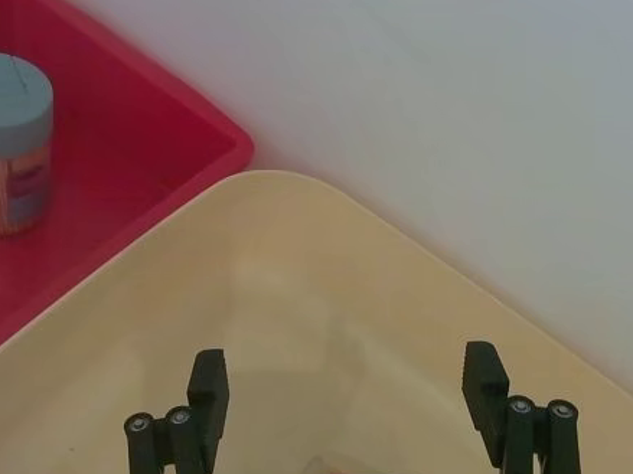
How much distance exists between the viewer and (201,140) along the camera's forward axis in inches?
11.98

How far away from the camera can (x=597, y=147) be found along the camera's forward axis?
242 mm

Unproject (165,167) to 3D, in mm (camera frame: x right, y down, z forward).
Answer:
(-87, -40, 327)

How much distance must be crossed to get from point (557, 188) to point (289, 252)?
139mm

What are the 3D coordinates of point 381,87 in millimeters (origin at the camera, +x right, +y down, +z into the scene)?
(33, -76, 288)

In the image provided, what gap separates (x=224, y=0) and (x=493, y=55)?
6.11 inches

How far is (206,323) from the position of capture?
291mm

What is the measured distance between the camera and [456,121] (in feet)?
0.901

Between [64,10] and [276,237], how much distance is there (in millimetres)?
171

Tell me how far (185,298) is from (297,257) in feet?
0.209

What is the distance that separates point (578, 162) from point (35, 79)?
0.240 m

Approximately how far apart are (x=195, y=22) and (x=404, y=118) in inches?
5.46

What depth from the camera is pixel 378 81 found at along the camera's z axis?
0.287 m

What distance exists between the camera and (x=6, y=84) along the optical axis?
23.7 centimetres

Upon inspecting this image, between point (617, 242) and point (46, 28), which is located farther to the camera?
point (46, 28)

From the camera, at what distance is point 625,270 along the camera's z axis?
0.868 ft

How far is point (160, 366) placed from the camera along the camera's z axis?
27.1 cm

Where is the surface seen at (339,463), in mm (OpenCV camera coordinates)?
(11, 111, 276)

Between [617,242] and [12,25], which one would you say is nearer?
[617,242]

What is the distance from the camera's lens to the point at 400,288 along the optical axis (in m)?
0.290

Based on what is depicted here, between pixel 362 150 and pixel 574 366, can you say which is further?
pixel 362 150
